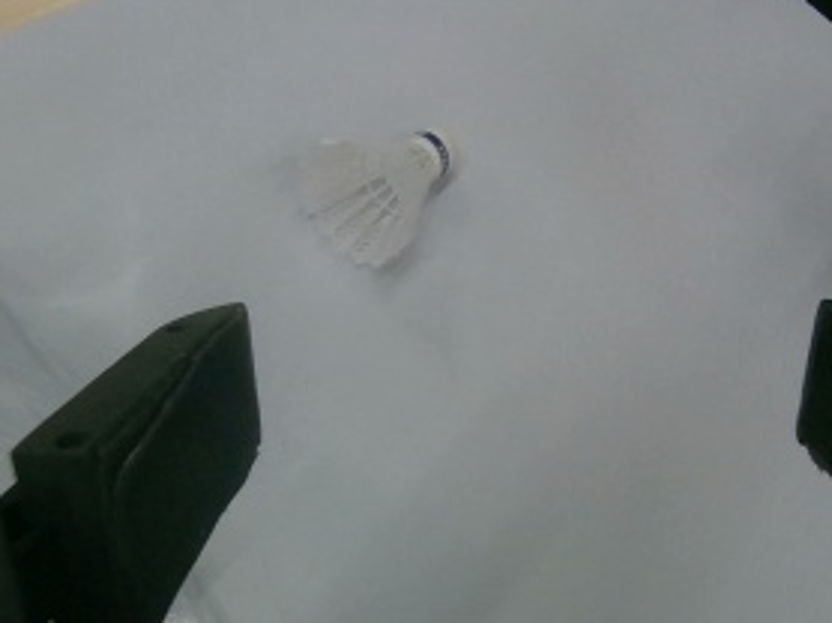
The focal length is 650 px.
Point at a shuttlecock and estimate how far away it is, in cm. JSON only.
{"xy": [375, 190], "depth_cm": 33.6}
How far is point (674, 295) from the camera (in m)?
0.358
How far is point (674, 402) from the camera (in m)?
0.333
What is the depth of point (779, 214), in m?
0.400
